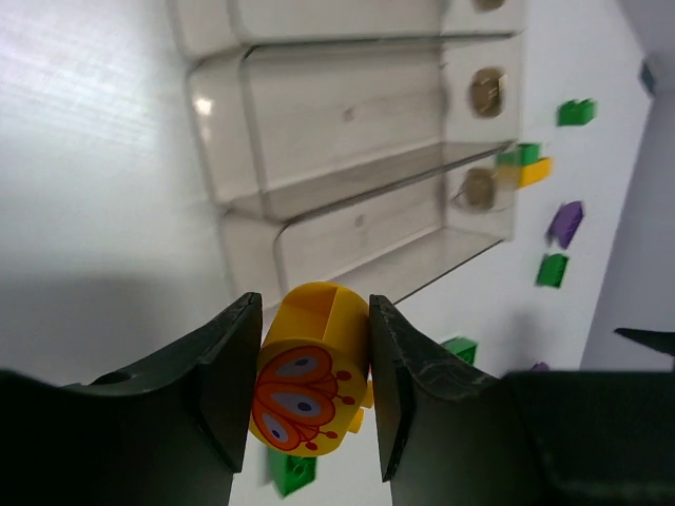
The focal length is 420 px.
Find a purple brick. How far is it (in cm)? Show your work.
Position in the image: (565, 224)
Opposite edges: (555, 216), (577, 228)
Span in the image = √((577 − 555)² + (228 − 216)²) = 25 px
Real span ≈ 3.5 cm
Depth = focal length × real span ÷ span in the image = 420 × 3.5 ÷ 25 = 58.8 cm
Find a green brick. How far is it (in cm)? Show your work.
Position in the image: (293, 473)
Opposite edges: (270, 472), (314, 472)
Span in the image = 314 − 270 = 44 px
Real span ≈ 3.4 cm
Depth = focal length × real span ÷ span in the image = 420 × 3.4 ÷ 44 = 32.5 cm
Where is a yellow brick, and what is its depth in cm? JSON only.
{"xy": [533, 173], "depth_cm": 42.9}
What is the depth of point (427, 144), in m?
0.35
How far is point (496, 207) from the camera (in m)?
0.35
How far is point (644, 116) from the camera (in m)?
0.73
